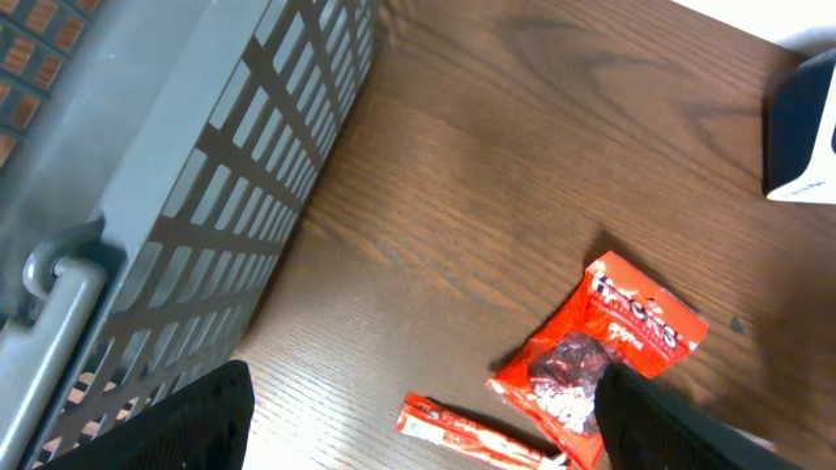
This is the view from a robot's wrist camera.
**Question:** How far does the hand need to go straight ahead to be even with the red snack bag at (622, 321)? Roughly is fine.
**Answer:** The approach depth from the fingertips to the red snack bag at (622, 321) is about 21 centimeters.

**Question:** how far is the grey plastic basket at (227, 84) in front of gripper along the direction its pointing
Roughly is fine.
**Answer:** Along the gripper's pointing direction, the grey plastic basket at (227, 84) lies ahead of the fingertips by 6 centimeters.

**Question:** How far do the fingertips need to slide left or right to match up with the red snack bag at (622, 321)? Roughly is fine.
**Answer:** The lateral shift required before the jaws line up with the red snack bag at (622, 321) is 17 centimeters to the right.

**Question:** How far is the grey plastic basket at (227, 84) laterally from where the fingertips are? Roughly is fine.
**Answer:** Centering the tool tip on the grey plastic basket at (227, 84) calls for a sideways translation of 6 centimeters to the left.

**Question:** In the wrist image, what vertical offset does the grey plastic basket at (227, 84) have from the end effector's pointing axis? Roughly is fine.
**Answer:** To line the gripper up with the grey plastic basket at (227, 84) in its own frame, it must move 6 centimeters up.

